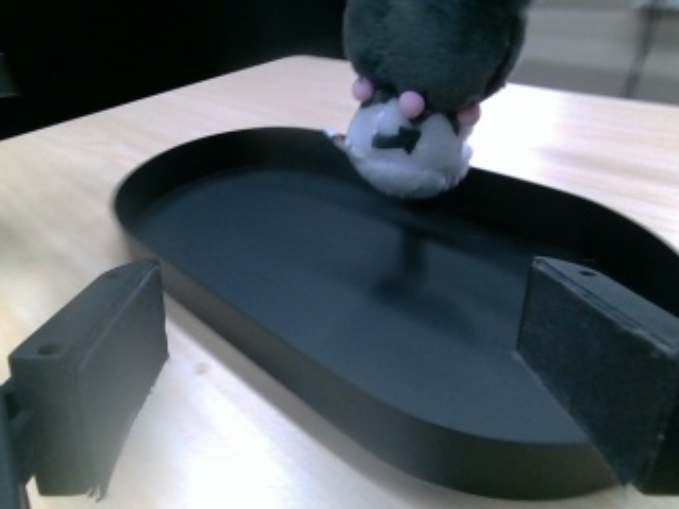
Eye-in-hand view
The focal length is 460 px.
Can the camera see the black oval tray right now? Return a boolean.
true
